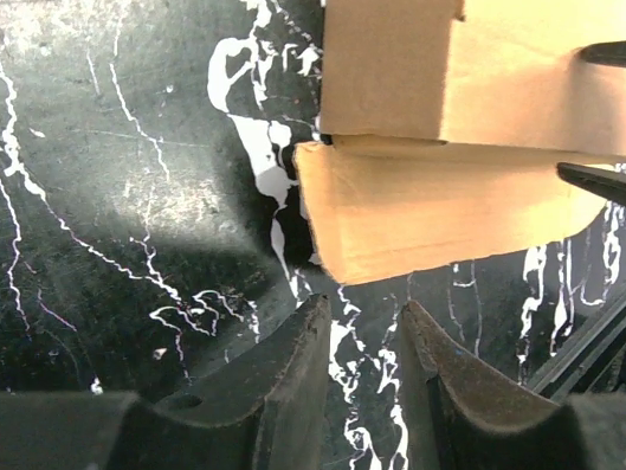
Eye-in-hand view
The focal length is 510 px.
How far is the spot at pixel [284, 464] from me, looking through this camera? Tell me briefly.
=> Roughly 0.090m from the viewpoint.
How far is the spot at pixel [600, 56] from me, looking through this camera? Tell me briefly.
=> Roughly 0.162m from the viewpoint.
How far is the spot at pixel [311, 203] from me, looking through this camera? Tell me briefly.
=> Roughly 0.168m from the viewpoint.
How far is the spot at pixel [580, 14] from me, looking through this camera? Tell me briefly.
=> Roughly 0.162m from the viewpoint.
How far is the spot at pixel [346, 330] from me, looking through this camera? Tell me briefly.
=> Roughly 0.194m from the viewpoint.
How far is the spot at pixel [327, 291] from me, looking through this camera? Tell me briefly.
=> Roughly 0.185m from the viewpoint.
